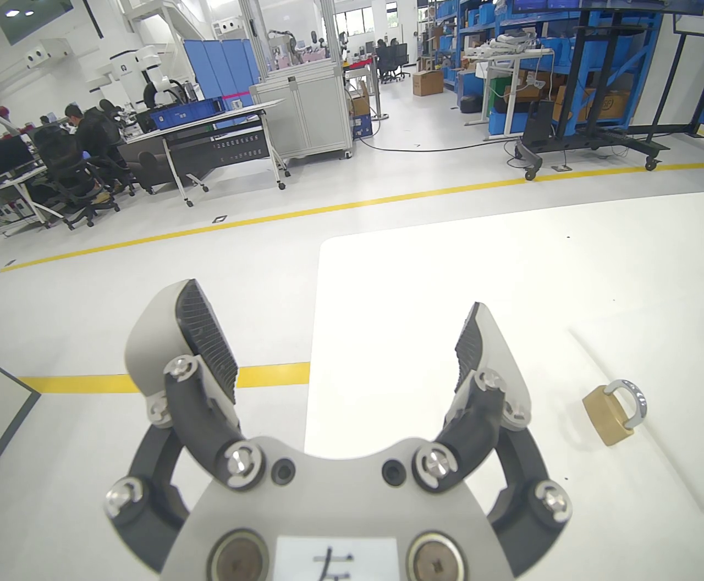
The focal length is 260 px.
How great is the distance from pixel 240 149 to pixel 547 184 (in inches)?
108.49

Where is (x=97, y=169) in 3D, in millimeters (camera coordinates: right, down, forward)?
(-3198, -1580, 3223)

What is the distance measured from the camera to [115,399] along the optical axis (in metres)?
1.269

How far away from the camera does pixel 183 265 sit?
202.2cm

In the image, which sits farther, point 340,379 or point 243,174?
point 243,174

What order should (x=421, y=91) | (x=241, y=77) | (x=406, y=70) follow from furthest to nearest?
1. (x=406, y=70)
2. (x=421, y=91)
3. (x=241, y=77)

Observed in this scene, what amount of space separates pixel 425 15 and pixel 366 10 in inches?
58.13

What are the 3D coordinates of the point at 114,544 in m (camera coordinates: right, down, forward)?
(-0.826, 0.924, 0.838)

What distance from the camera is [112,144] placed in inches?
123.72

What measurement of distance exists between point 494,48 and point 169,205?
3844 mm

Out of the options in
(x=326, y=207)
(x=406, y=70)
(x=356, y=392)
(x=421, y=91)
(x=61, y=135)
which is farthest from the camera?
(x=406, y=70)

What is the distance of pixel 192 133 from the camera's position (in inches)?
100.92

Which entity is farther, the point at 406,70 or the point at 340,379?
the point at 406,70

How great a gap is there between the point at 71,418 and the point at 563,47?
4.489 meters

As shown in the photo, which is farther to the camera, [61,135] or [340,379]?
[61,135]

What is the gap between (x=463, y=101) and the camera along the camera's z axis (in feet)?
12.714

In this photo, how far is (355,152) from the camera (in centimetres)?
322.9

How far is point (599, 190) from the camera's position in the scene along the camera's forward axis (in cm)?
170.4

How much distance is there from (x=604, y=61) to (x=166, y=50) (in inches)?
263.58

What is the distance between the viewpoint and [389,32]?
613.3cm

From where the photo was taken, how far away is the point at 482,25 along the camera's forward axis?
3289 mm

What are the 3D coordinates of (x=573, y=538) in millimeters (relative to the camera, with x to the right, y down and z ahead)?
(185, 197, 183)

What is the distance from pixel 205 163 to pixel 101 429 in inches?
101.40
